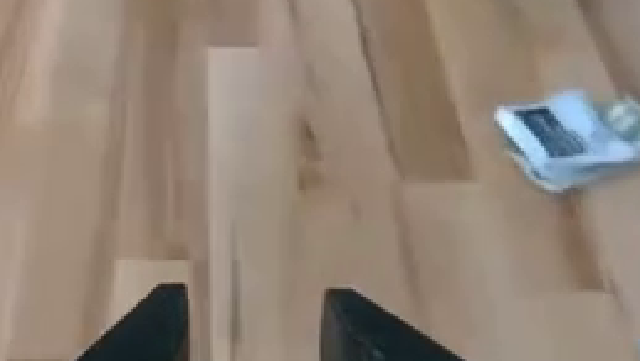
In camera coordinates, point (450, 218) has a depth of 394 millimetres.
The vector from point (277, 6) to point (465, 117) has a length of 131 millimetres.
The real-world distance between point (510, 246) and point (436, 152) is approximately 63 millimetres.
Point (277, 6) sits 482 millimetres from the camera.
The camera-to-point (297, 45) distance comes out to 462 millimetres.
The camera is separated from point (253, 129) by 419 millimetres.
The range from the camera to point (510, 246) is 386 millimetres.
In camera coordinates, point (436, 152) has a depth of 419 millimetres.
